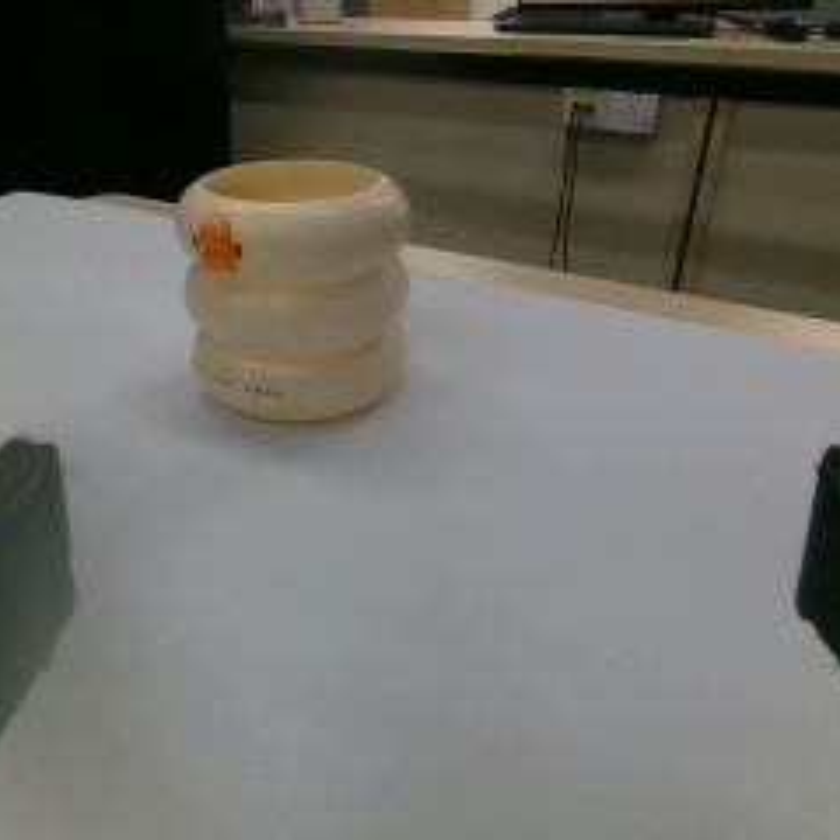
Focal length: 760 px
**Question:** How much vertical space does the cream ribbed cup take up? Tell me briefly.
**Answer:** It stands 0.098 m high.

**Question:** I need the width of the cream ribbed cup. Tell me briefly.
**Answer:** My estimate is 0.096 m.

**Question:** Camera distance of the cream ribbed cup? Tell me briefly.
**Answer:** Maybe 0.306 m.

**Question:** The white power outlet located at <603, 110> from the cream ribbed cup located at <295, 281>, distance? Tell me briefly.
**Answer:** Somewhere around 1.321 m.

